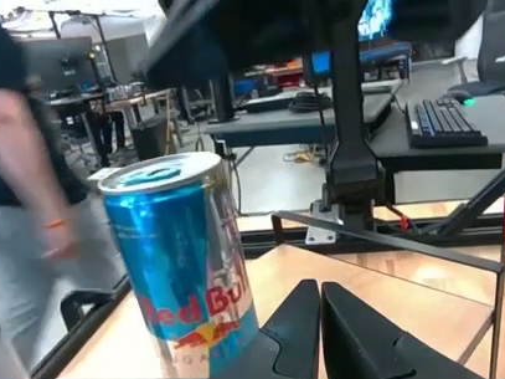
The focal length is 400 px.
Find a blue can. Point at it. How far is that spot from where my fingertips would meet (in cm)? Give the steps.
Where the fingertips would meet: pixel (319, 297), depth ≈ 11.0 cm
Blue can: pixel (181, 276), depth ≈ 16.6 cm
Ahead = object depth − fingertip depth = 16.6 − 11.0 = 5.6 cm
Right of the fingertips ≈ -5.2 cm
Down from the fingertips ≈ 0.1 cm
Distance = √(ahead² + right² + down²) = √(5.6² + (-5.2)² + 0.1²) = 7.6 cm
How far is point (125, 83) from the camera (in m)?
4.847
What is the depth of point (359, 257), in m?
0.632
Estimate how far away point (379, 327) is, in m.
0.076
